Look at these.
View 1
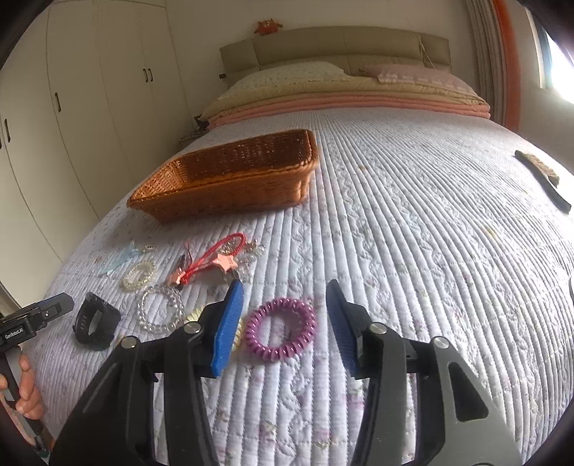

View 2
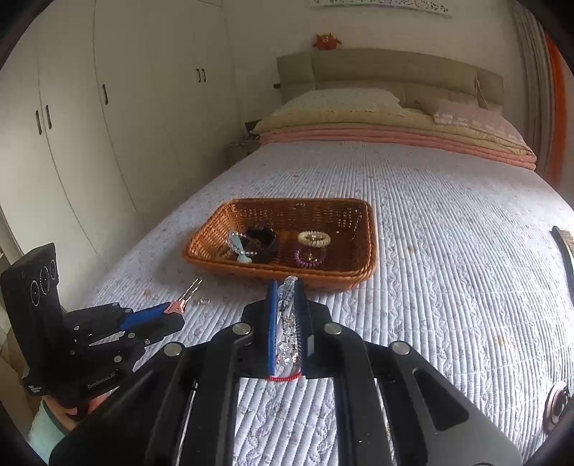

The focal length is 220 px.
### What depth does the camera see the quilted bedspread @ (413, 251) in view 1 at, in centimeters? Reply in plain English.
The camera is 18.9 cm from the quilted bedspread @ (413, 251) in view 1.

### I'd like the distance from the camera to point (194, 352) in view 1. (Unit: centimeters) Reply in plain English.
Depth: 6.6 cm.

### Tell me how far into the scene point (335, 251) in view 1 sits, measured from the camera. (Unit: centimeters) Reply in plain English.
Looks like 21.0 cm.

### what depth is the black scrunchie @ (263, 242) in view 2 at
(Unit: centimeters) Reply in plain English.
It's about 35.8 cm away.

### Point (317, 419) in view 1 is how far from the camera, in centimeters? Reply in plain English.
9.9 cm or so.

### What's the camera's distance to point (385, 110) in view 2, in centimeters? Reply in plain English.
The camera is 89.7 cm from point (385, 110) in view 2.

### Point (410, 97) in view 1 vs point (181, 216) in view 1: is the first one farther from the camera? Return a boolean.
True

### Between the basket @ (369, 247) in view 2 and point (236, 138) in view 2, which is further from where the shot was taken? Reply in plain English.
It's point (236, 138) in view 2.

